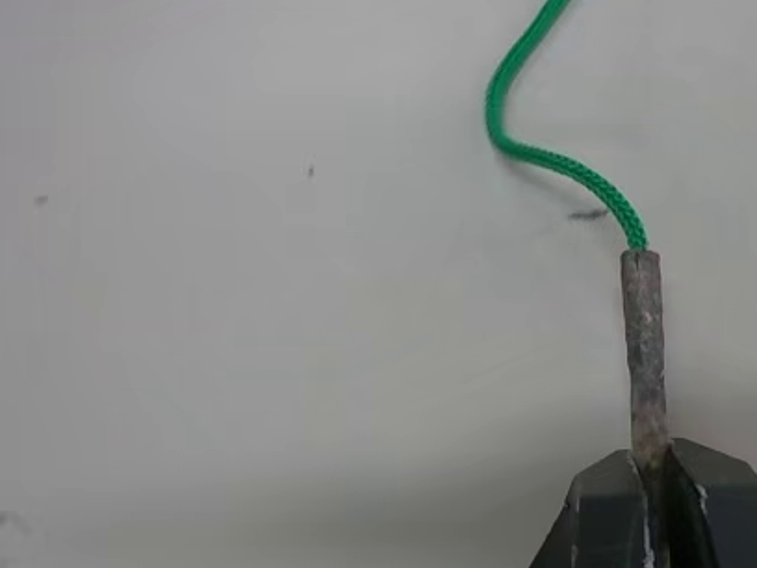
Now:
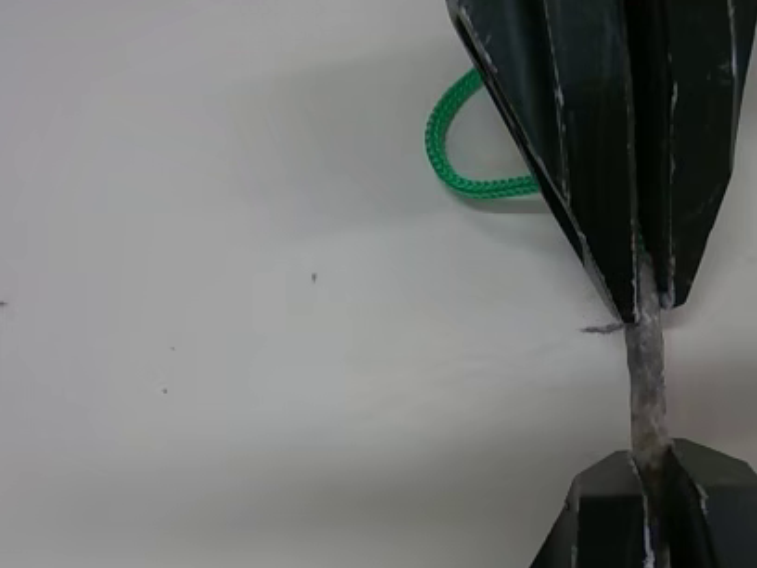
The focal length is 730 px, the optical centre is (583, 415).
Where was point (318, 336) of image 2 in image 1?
[314, 231]
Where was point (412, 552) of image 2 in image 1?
[409, 433]
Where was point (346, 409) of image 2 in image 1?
[342, 298]
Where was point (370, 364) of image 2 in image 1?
[365, 255]
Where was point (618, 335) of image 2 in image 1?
[605, 219]
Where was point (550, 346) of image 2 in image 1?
[539, 232]
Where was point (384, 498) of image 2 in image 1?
[381, 382]
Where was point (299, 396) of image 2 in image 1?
[297, 287]
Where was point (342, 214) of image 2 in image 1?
[336, 115]
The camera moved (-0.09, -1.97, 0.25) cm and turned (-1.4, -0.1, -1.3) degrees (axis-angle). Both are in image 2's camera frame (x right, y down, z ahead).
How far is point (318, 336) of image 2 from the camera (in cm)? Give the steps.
Match in image 1: (314, 231)
Lens distortion: small
With the camera's turn undone = (314, 231) rotated by (1.4, 0.1, 1.3) degrees = (318, 206)
Shift in y = 206 - 336 = -130 px
Pixels from centre = 206 - 415 = -209 px
Depth = (focal length * move down - pixels from centre * move ahead) / shift = (730 * (-1.97) - (-209) * 0.25) / (-130) = (-1438.1 - (-52.25)) / (-130) = -1385.85 / (-130) = 10.7 cm
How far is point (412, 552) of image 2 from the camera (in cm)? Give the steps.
Match in image 1: (409, 433)
Lens distortion: small
With the camera's turn undone = (409, 433) rotated by (1.4, 0.1, 1.3) degrees = (410, 411)
Shift in y = 411 - 552 = -141 px
Pixels from centre = 411 - 415 = -4 px
Depth = (focal length * move down - pixels from centre * move ahead) / shift = (730 * (-1.97) - (-4) * 0.25) / (-141) = (-1438.1 - (-1)) / (-141) = -1437.1 / (-141) = 10.2 cm
